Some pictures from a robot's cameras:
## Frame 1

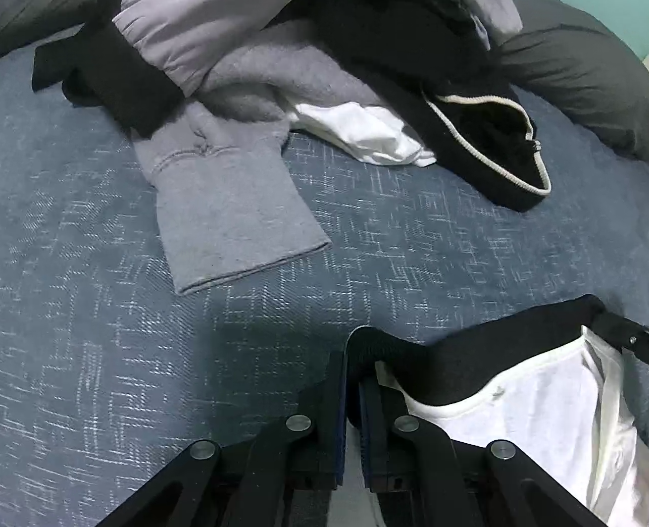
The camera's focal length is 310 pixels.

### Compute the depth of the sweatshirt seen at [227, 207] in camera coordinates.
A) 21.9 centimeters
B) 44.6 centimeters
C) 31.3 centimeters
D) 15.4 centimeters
D)

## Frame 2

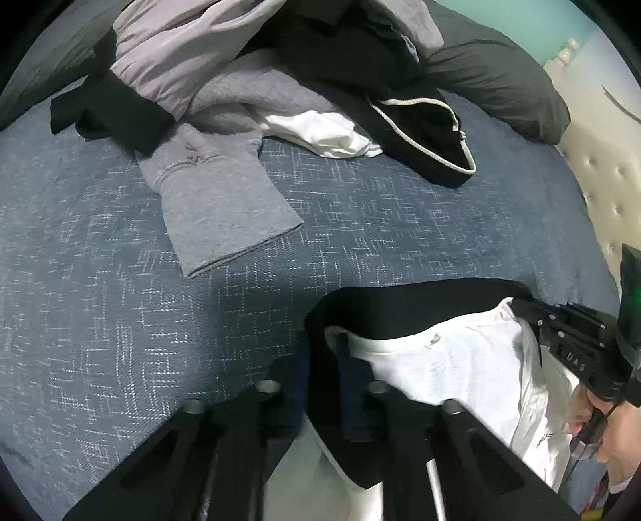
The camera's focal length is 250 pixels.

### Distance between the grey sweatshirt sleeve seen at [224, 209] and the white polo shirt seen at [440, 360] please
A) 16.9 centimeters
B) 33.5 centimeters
A)

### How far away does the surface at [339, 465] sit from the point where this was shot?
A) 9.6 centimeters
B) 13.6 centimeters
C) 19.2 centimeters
A)

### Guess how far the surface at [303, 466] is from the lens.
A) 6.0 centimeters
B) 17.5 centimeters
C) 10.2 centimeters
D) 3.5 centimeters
C)

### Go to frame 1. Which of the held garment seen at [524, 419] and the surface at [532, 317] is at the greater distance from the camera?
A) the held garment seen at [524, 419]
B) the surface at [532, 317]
B)

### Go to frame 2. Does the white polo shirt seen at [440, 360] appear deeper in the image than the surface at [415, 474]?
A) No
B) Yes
B)

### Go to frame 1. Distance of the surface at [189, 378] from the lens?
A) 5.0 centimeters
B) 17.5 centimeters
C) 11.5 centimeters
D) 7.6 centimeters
C)

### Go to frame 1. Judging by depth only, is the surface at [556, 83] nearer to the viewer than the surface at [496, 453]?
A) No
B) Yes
A)

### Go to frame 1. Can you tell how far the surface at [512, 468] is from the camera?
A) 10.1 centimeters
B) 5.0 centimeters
B)

